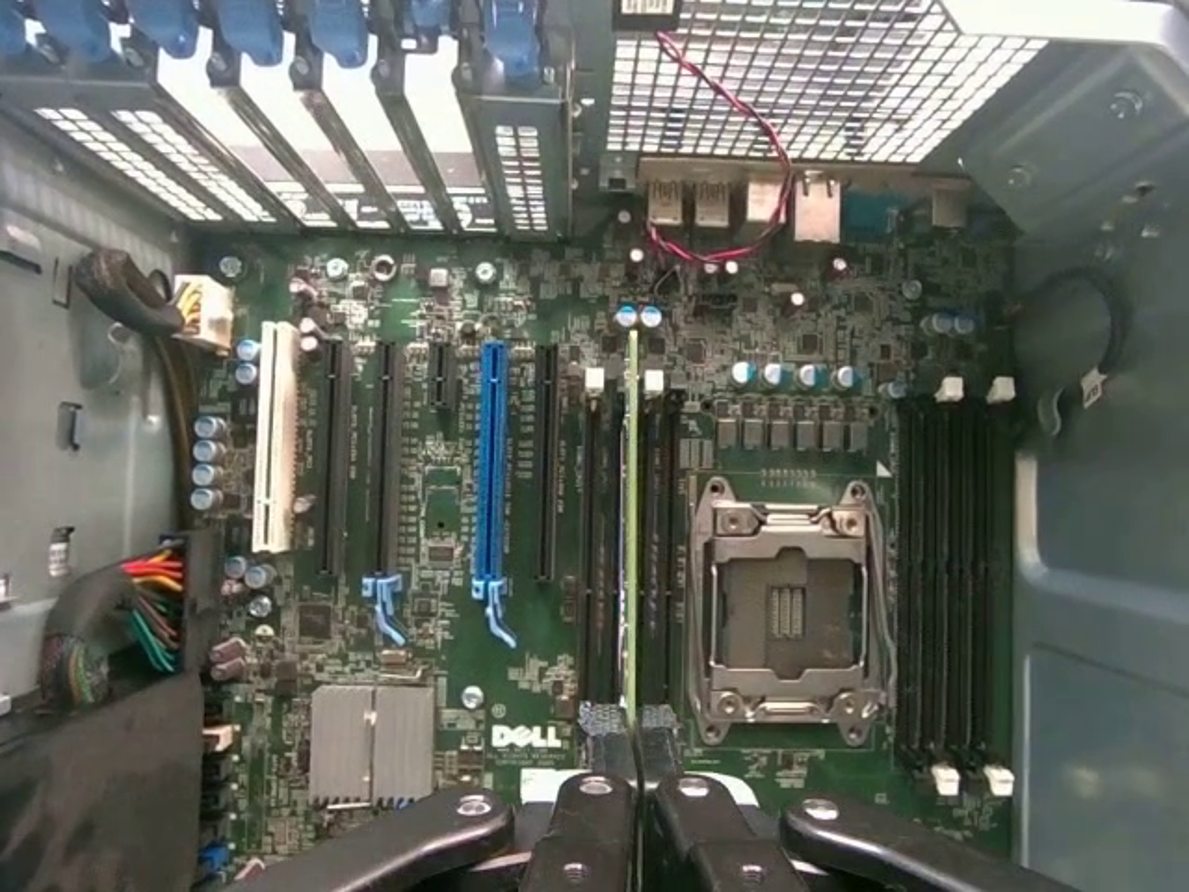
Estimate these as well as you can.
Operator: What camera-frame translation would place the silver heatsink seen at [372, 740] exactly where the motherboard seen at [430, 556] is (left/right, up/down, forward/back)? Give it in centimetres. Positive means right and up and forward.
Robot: [1.9, 6.7, 1.1]
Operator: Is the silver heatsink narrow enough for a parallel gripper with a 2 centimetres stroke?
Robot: No.
